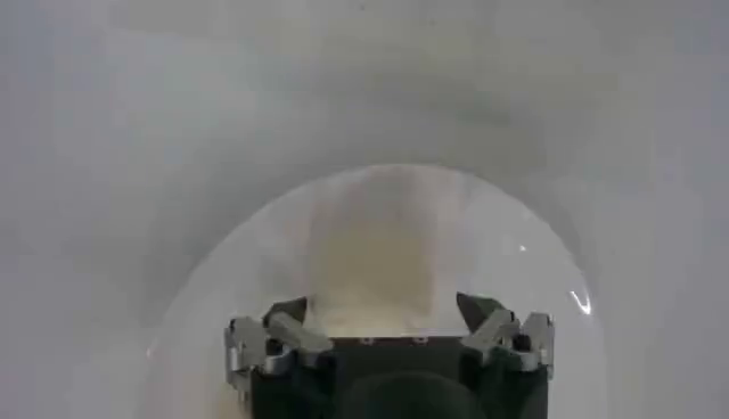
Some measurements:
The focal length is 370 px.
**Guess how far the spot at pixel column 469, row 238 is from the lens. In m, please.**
0.254 m.

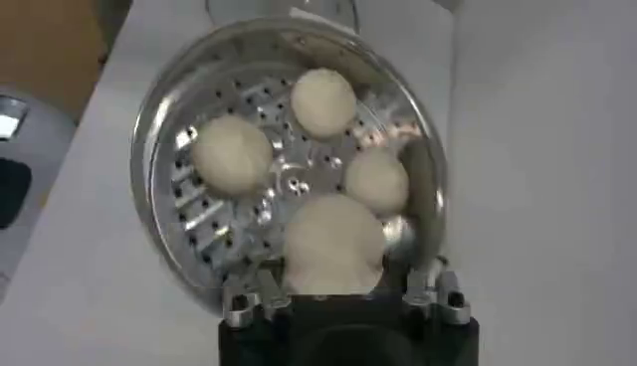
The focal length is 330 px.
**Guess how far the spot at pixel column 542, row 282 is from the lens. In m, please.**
0.398 m.

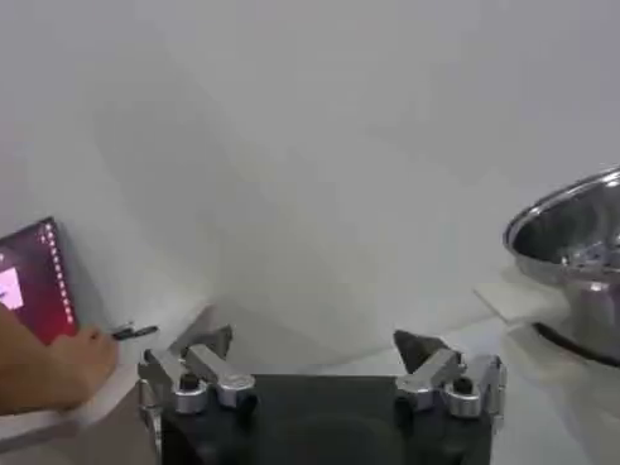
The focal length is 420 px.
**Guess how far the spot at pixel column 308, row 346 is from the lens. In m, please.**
0.770 m.

